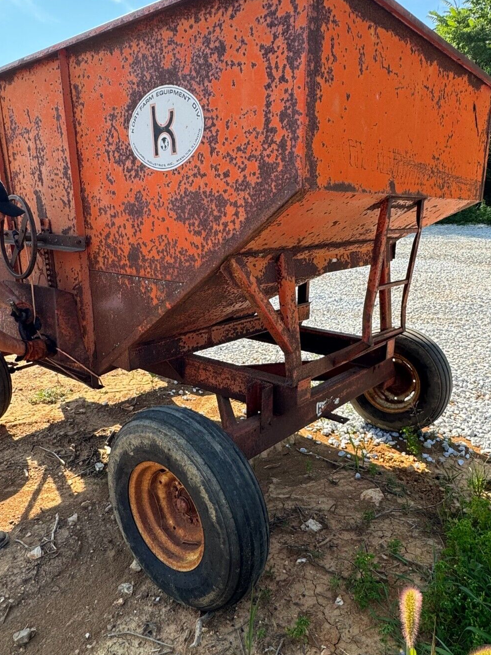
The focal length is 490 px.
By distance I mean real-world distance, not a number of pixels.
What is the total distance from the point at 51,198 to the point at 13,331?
42.7 inches

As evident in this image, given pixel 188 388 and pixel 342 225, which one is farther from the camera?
pixel 188 388

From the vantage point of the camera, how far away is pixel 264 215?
6.65 ft

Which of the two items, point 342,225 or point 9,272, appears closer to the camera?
point 342,225

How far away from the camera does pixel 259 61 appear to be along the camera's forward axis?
196 centimetres

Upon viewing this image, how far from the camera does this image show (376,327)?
6.81 m

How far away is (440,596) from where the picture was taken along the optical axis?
6.98ft

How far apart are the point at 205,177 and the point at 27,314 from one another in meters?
1.69

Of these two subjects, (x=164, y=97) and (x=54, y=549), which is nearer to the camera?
(x=164, y=97)

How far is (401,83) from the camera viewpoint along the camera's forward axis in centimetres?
239

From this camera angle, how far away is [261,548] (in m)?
2.08

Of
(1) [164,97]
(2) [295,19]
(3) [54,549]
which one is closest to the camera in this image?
(2) [295,19]

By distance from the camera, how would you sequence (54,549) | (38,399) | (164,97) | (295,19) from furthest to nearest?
(38,399)
(54,549)
(164,97)
(295,19)

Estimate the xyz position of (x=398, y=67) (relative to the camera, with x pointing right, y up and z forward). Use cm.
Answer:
(72, 122, 234)

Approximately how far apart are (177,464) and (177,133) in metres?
1.50

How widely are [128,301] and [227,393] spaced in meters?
0.77

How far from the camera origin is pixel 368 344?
2.83 meters

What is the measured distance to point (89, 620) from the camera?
229cm

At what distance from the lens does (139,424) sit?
7.67 ft

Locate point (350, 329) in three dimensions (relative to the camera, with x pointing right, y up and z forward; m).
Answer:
(1.48, -0.04, 6.92)

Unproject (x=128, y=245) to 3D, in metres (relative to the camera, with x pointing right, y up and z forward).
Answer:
(-0.62, 0.43, 2.65)

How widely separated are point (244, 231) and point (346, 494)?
197 cm

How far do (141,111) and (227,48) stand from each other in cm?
56
